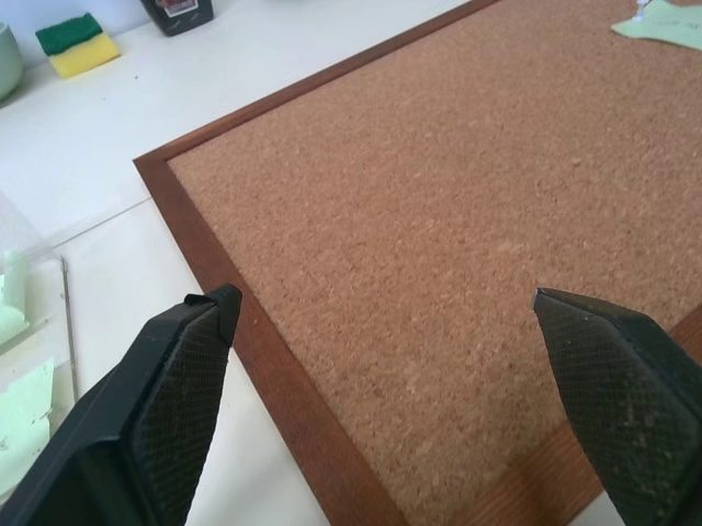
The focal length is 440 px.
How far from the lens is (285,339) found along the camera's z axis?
0.17 m

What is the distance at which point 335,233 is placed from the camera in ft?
0.69

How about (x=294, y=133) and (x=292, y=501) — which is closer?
(x=292, y=501)

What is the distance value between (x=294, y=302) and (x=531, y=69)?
0.23m

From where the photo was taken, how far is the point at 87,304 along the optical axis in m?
0.22

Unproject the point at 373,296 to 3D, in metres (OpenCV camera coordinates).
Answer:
(0.009, 0.013, 0.178)

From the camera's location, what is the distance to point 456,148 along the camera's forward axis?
0.24 metres

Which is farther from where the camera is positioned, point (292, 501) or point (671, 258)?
point (671, 258)

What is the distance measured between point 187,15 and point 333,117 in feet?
1.00

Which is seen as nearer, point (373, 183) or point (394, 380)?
point (394, 380)

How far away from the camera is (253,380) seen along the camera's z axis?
0.16 meters

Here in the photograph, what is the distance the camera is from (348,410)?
14.7cm

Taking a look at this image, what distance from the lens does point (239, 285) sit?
0.20 metres

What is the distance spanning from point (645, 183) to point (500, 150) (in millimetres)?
69

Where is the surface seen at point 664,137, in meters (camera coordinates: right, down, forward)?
(0.156, -0.064, 0.213)

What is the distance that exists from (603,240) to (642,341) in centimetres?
12.4

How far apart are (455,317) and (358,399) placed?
1.90 inches

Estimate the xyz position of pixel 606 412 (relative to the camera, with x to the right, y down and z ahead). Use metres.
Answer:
(0.044, 0.026, 0.075)

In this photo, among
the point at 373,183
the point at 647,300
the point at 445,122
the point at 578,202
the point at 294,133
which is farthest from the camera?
the point at 294,133

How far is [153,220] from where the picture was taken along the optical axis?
0.839 ft

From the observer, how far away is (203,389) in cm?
8.1

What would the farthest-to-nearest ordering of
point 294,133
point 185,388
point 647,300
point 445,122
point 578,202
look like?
point 294,133 → point 445,122 → point 578,202 → point 647,300 → point 185,388

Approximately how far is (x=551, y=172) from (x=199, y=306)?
186 millimetres
